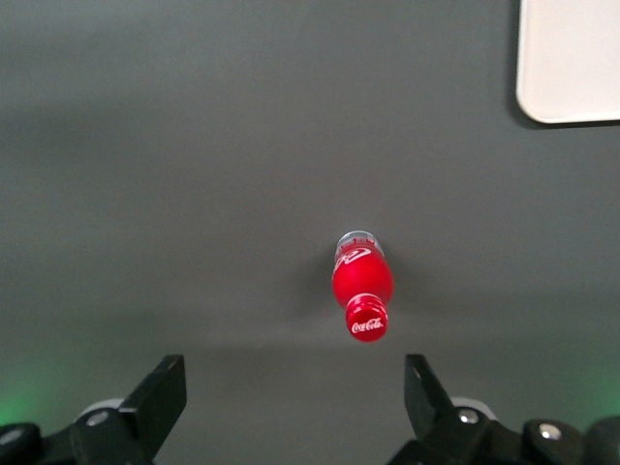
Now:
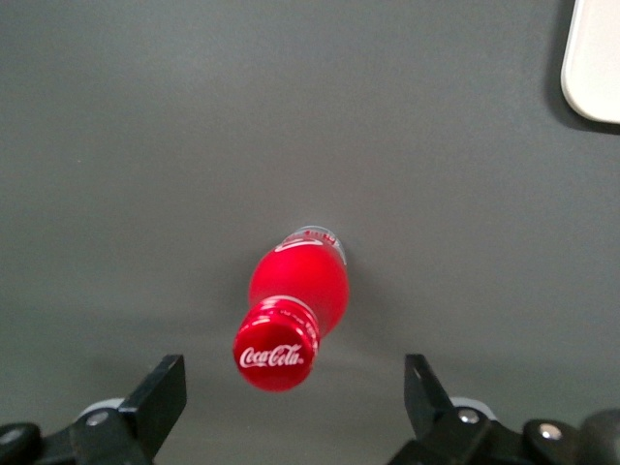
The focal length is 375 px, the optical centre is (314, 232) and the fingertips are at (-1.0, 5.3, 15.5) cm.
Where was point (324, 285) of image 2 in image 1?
[380, 280]
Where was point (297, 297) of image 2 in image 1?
[369, 292]
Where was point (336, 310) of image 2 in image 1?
[388, 292]
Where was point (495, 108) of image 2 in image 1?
[469, 117]
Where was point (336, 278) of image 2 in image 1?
[385, 273]
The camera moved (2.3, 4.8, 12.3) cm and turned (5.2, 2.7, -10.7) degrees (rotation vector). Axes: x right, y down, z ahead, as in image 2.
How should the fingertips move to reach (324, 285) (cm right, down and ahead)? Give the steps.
In image 1: (380, 280)
Lens distortion: small
Without the rotation = (380, 280) rotated by (-5.2, -2.7, 10.7) degrees = (350, 324)
Parallax in y = 324 - 285 = 39 px
Pixels from centre = 324 - 232 = 92 px
Depth = (focal length × move down - pixels from centre × move ahead) / parallax = (375 × 4.8 - 92 × 12.3) / 39 = (1800 - 1131.6) / 39 = 668.4 / 39 = 17.1 cm
Right of the camera = (x - centre x) × depth / focal length = (324 - 314) × 17.1 / 375 = 0.5 cm
Down from the camera = (y - centre y) × depth / focal length = (285 - 232) × 17.1 / 375 = 2.4 cm
Offset = (right, down, depth) - fingertips = (0.5, 2.4, 17.1) - (-1.0, 5.3, 15.5) = (1.5, -2.9, 1.6) cm
Between the fingers? no
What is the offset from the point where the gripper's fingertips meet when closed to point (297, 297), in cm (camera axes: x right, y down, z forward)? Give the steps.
In image 1: (369, 292)
Lens distortion: small
Without the rotation = (369, 292) rotated by (-5.2, -2.7, 10.7) degrees = (337, 335)
Parallax in x = 337 - 297 = 40 px
Pixels from centre = 337 - 314 = 23 px
Depth = (focal length × move right - pixels from centre × move ahead) / parallax = (375 × 2.3 - 23 × 12.3) / 40 = (862.5 - 282.9) / 40 = 579.6 / 40 = 14.5 cm
Right of the camera = (x - centre x) × depth / focal length = (297 - 314) × 14.5 / 375 = -0.7 cm
Down from the camera = (y - centre y) × depth / focal length = (297 - 232) × 14.5 / 375 = 2.5 cm
Offset = (right, down, depth) - fingertips = (-0.7, 2.5, 14.5) - (-1.0, 5.3, 15.5) = (0.3, -2.8, -1.0) cm
Between the fingers? no
